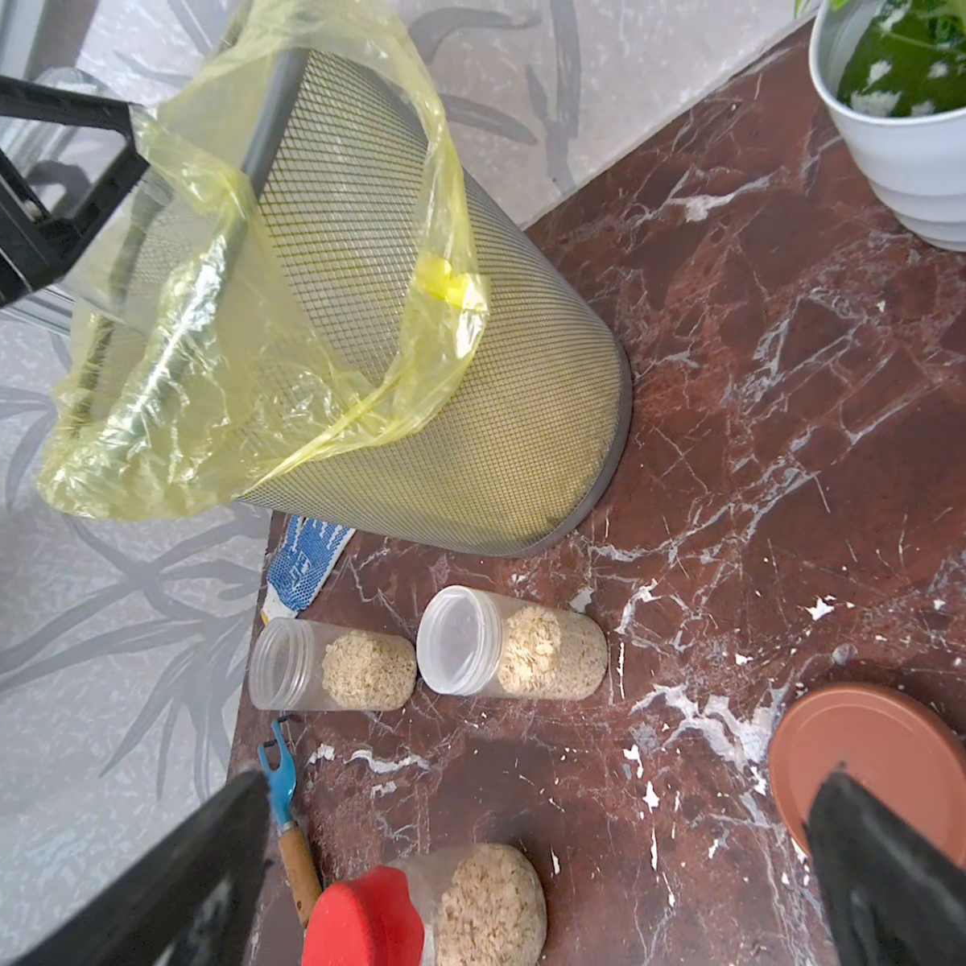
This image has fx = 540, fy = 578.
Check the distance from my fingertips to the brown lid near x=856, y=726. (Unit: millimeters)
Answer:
About 224 millimetres.
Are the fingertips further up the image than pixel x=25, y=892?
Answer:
Yes.
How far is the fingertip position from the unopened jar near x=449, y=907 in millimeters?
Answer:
271 millimetres in a straight line.
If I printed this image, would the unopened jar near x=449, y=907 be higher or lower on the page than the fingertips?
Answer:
The unopened jar near x=449, y=907 is lower in the image.
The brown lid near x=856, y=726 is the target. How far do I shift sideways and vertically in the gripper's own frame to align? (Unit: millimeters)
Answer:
It's 148 millimetres to the right and 118 millimetres down.
